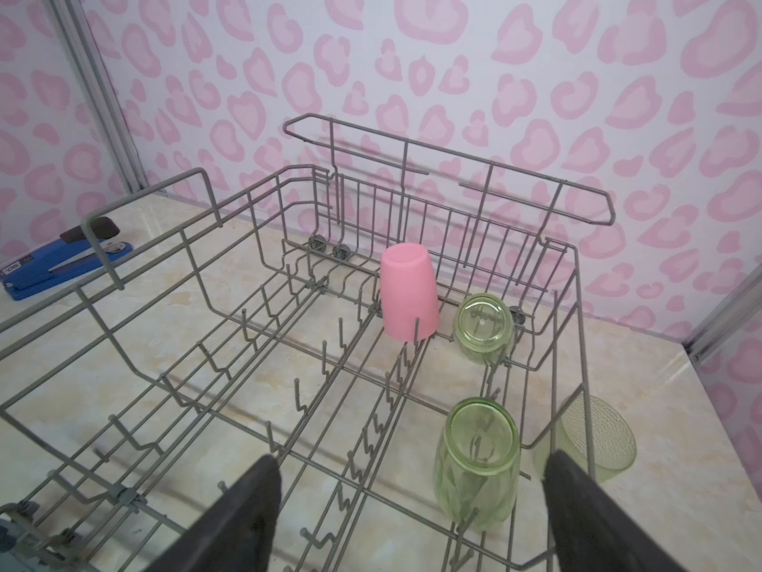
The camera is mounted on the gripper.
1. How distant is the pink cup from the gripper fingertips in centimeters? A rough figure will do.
approx 29 centimetres
